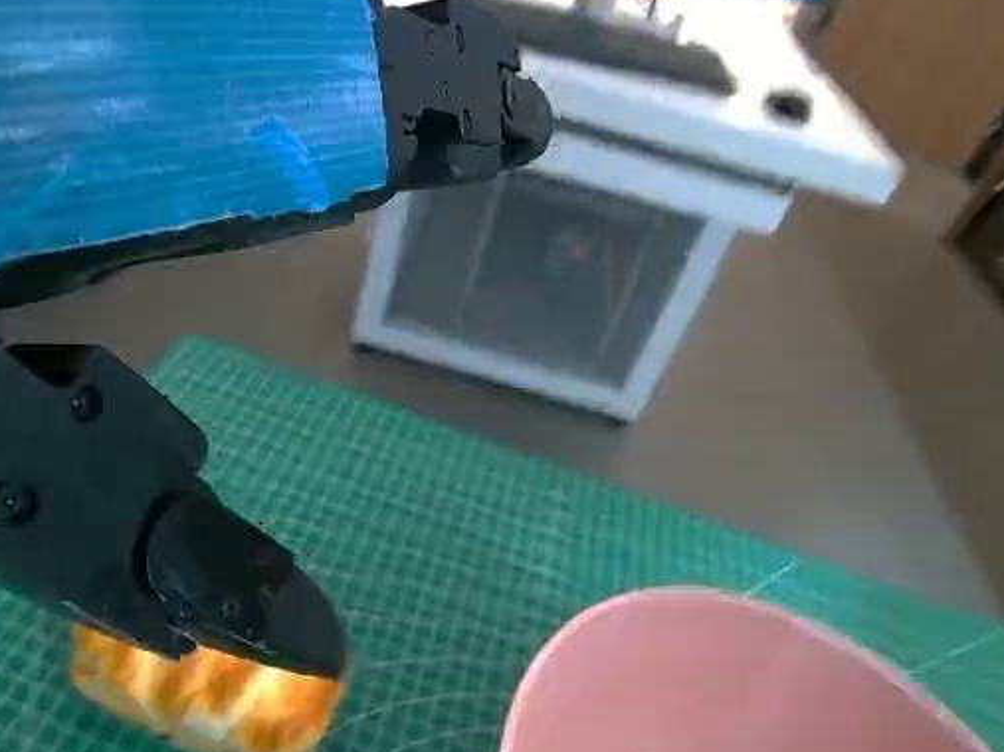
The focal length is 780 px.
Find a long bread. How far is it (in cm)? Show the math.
Position in the image: (214, 709)
Opposite edges: (72, 670), (326, 733)
Size in the image = sqrt((326 - 72)^2 + (733 - 670)^2) = 262 px
Actual size ≈ 10.2 cm
Distance = focal length * actual size / size in the image = 780 * 10.2 / 262 = 30.4 cm
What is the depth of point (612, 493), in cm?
47.9
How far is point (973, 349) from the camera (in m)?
2.339
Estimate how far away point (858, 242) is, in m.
2.827
